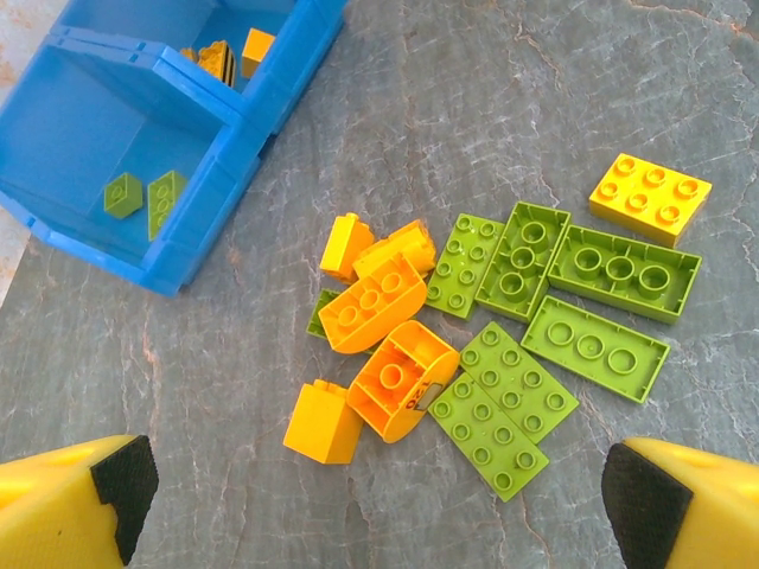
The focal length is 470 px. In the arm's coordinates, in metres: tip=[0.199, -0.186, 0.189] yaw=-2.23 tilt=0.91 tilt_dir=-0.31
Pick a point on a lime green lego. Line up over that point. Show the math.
Lime green lego: at (504, 456)
Where the gripper would land: (521, 465)
Offset right in the picture ≈ -0.007 m
Offset up in the picture ≈ 0.004 m
Picture right, in the arm's axes = (cos(yaw), sin(yaw)) = (cos(-2.23), sin(-2.23)) = (-0.612, -0.790)
Picture up, in the arm's axes = (-sin(yaw), cos(yaw)) = (0.790, -0.612)
Move = offset right · picture right + offset up · picture up = -0.007 · (-0.612, -0.790) + 0.004 · (0.790, -0.612) = (0.007, 0.003) m
Target = tip + move = (0.199, -0.186) + (0.007, 0.003) = (0.206, -0.183) m
Length of the move = √(0.007² + 0.003²) = 0.008 m
Already lined up (within 0.02 m)? 0.008 < 0.02, so yes
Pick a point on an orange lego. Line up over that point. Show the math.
Orange lego: at (412, 366)
Where the gripper would land: (521, 465)
Offset right in the picture ≈ -0.049 m
Offset up in the picture ≈ 0.052 m
Picture right, in the arm's axes = (cos(yaw), sin(yaw)) = (cos(-2.23), sin(-2.23)) = (-0.612, -0.790)
Picture up, in the arm's axes = (-sin(yaw), cos(yaw)) = (0.790, -0.612)
Move = offset right · picture right + offset up · picture up = -0.049 · (-0.612, -0.790) + 0.052 · (0.790, -0.612) = (0.071, 0.007) m
Target = tip + move = (0.199, -0.186) + (0.071, 0.007) = (0.270, -0.179) m
Length of the move = √(0.071² + 0.007²) = 0.071 m
Already lined up (within 0.02 m)? 0.071 ≥ 0.02, so no
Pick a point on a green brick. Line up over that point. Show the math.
Green brick: at (536, 402)
Where the gripper would land: (521, 465)
Offset right in the picture ≈ 0.012 m
Offset up in the picture ≈ 0.032 m
Picture right, in the arm's axes = (cos(yaw), sin(yaw)) = (cos(-2.23), sin(-2.23)) = (-0.612, -0.790)
Picture up, in the arm's axes = (-sin(yaw), cos(yaw)) = (0.790, -0.612)
Move = offset right · picture right + offset up · picture up = 0.012 · (-0.612, -0.790) + 0.032 · (0.790, -0.612) = (0.018, -0.029) m
Target = tip + move = (0.199, -0.186) + (0.018, -0.029) = (0.217, -0.215) m
Length of the move = √(0.018² + (-0.029)²) = 0.034 m
Already lined up (within 0.02 m)? 0.034 ≥ 0.02, so no
